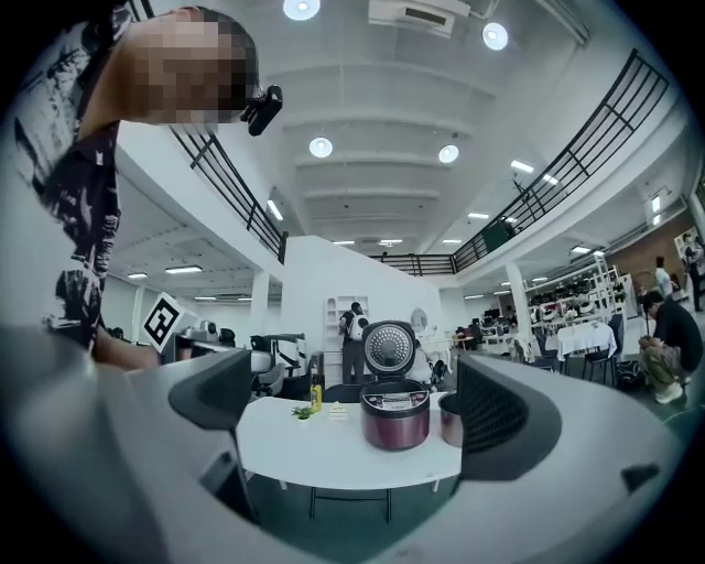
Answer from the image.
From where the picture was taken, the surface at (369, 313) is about 374 cm away.
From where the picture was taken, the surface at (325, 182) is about 569 cm away.
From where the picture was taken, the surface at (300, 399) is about 156 cm away.
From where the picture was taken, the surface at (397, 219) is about 766 cm away.
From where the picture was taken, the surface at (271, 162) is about 344 cm away.
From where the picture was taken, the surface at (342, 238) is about 899 cm away.
